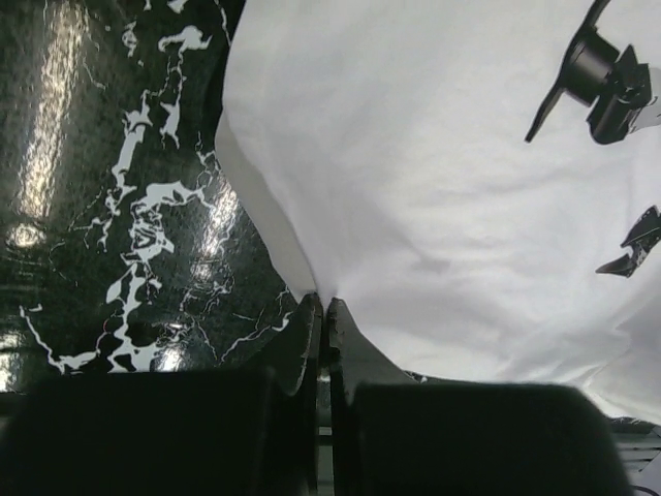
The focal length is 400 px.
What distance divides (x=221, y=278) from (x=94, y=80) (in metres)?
0.126

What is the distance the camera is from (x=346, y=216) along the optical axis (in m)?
0.264

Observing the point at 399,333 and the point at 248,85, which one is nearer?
the point at 248,85

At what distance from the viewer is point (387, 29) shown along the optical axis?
0.216m

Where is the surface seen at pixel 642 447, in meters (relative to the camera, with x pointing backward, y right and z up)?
(-0.636, 0.496, -0.313)

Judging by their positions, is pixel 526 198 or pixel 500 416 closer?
pixel 500 416

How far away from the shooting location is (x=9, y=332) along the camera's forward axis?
0.223 meters

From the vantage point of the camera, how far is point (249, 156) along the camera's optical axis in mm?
219

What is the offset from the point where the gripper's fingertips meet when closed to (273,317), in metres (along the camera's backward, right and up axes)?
(-0.134, -0.039, -0.027)

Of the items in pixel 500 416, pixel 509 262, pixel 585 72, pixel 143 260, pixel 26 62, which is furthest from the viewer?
pixel 509 262

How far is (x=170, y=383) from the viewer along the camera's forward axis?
0.109 ft

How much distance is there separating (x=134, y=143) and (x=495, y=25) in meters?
0.214

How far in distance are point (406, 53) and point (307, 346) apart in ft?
0.640

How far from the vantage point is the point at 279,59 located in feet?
0.671

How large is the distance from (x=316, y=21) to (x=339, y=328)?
16.7 cm

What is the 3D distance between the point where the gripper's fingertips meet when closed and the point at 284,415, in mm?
102

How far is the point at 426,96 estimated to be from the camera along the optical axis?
24.2cm

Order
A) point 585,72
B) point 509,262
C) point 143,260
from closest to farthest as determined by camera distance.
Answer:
point 143,260 → point 585,72 → point 509,262

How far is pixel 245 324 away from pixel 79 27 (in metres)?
0.188

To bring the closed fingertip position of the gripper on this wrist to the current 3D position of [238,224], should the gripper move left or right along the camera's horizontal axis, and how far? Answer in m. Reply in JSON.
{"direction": "left", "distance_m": 0.054}

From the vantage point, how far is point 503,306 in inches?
14.31

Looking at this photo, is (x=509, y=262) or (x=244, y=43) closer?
(x=244, y=43)

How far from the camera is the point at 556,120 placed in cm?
28.4

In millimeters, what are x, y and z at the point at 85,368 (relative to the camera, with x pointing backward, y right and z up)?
(-251, -155, -73)

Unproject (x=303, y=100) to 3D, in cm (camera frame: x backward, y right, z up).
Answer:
(-21.9, -1.6, 8.2)

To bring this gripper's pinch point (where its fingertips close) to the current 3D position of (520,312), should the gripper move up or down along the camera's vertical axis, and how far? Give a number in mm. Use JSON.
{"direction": "down", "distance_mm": 38}

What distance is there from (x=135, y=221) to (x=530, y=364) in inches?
15.46
